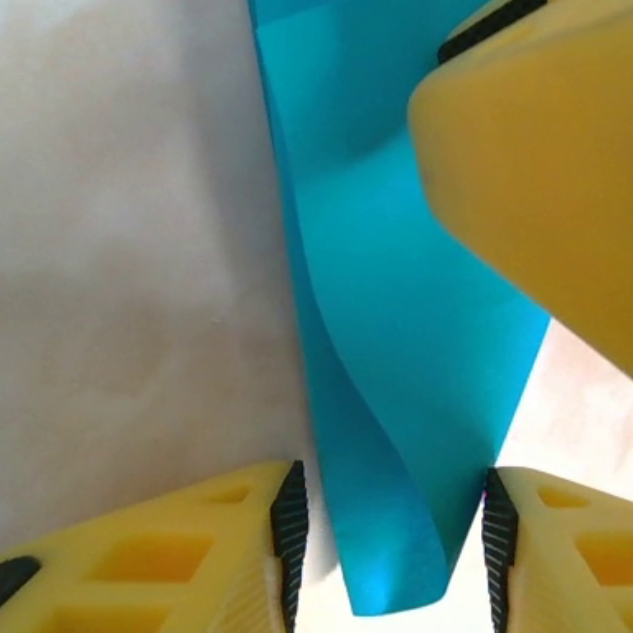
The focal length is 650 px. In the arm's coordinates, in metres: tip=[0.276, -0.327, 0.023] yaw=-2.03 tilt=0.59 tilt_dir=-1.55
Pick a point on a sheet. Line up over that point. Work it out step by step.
Sheet: pixel (388, 355)
Spot straight below the gripper: (379, 480)
Error right in the picture ~ 0.000 m
Error up in the picture ~ 0.020 m
Picture right, in the arm's axes = (cos(yaw), sin(yaw)) = (cos(-2.03), sin(-2.03)) = (-0.443, -0.896)
Picture up, in the arm's axes = (-sin(yaw), cos(yaw)) = (0.896, -0.443)
Move = error right * picture right + error up * picture up = 0.000 * (-0.443, -0.896) + 0.020 * (0.896, -0.443) = (0.018, -0.009) m
Target = tip + move = (0.276, -0.327) + (0.018, -0.009) = (0.294, -0.336) m
Length of the move = sqrt(0.018**2 + (-0.009)**2) = 0.02012 m
Lined up before the move (within 0.02 m)? 0.02012 >= 0.02, so no
